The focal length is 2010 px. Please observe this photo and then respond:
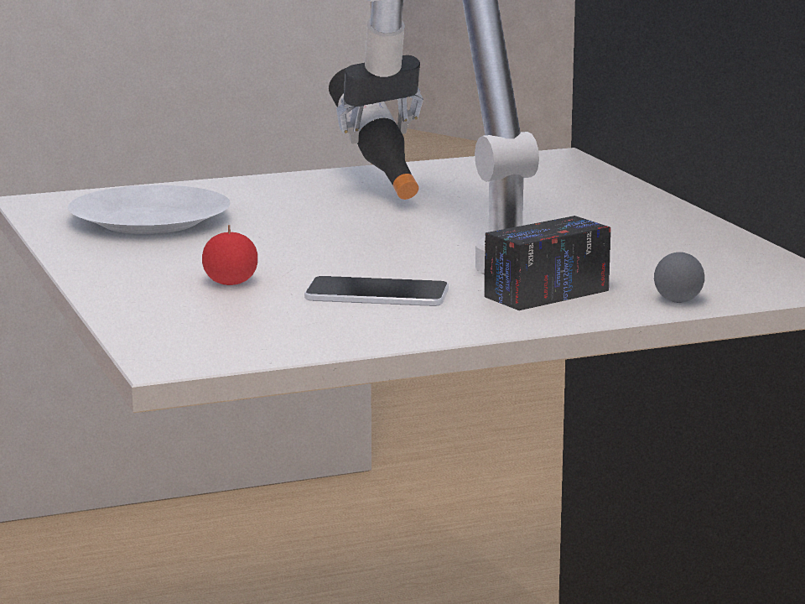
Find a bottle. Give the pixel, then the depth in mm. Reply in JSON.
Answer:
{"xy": [380, 140], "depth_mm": 2674}

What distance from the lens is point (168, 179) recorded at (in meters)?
3.57

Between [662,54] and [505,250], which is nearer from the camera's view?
[505,250]

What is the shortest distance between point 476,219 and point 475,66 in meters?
0.31

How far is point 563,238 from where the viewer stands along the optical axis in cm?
224.7

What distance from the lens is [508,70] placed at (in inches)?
92.52

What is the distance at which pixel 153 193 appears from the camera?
8.790 feet

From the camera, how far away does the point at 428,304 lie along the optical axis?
7.383ft

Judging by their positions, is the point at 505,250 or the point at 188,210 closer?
the point at 505,250

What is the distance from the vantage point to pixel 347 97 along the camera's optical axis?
8.656 feet

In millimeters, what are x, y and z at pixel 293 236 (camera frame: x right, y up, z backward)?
(-137, 83, -2534)

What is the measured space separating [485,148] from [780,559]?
2.234 feet

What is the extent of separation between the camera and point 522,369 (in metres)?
4.46

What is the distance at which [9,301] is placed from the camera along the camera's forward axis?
3.53m

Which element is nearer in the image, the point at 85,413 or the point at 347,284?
the point at 347,284

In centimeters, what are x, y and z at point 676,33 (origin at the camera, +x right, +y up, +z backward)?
(36.5, 35.7, -268.3)

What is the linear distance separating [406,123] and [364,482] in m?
1.26

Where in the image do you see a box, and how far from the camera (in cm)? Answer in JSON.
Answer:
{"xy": [547, 262], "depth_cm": 224.2}

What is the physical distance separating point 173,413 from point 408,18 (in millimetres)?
3282
